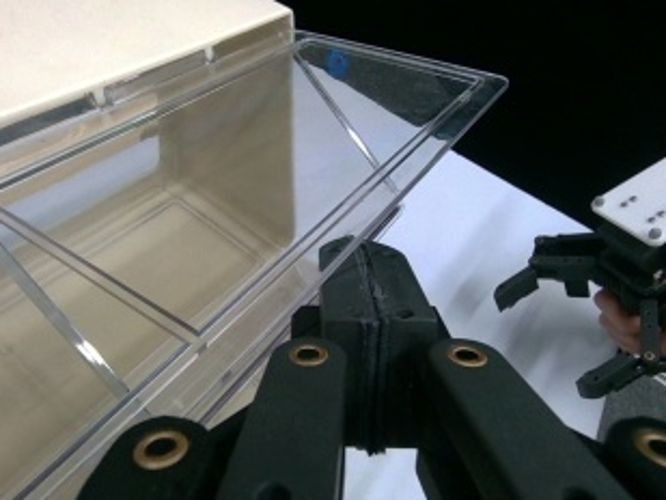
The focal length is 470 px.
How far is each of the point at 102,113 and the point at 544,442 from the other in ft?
0.448

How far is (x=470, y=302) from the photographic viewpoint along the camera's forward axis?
17.98 inches

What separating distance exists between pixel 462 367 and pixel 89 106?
0.398ft

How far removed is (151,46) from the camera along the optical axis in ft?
0.474

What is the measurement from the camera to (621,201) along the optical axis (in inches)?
12.74

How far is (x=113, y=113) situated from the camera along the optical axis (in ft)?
0.451

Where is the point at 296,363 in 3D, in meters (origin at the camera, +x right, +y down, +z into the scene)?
(-0.006, 0.017, 0.071)

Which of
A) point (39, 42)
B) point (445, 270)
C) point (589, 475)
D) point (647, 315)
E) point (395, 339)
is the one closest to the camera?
point (589, 475)

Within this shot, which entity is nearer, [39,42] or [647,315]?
[39,42]

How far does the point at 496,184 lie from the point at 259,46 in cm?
47.6

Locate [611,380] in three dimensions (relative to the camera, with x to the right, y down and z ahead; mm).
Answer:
(182, 86, 311)

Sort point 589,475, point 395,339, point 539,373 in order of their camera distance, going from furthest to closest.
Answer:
point 539,373 → point 395,339 → point 589,475

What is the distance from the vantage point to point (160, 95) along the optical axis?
0.493 ft

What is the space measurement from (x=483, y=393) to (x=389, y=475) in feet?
0.996

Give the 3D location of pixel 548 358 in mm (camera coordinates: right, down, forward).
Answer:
(197, 100, 434)

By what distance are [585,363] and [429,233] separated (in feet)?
0.626

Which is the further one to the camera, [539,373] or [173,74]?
[539,373]

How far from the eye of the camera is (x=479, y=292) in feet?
1.535

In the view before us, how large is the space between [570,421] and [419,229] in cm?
22.5

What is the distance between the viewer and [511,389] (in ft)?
0.214

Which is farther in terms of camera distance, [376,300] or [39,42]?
[39,42]

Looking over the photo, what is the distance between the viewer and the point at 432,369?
71 millimetres

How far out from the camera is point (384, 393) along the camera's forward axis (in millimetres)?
85
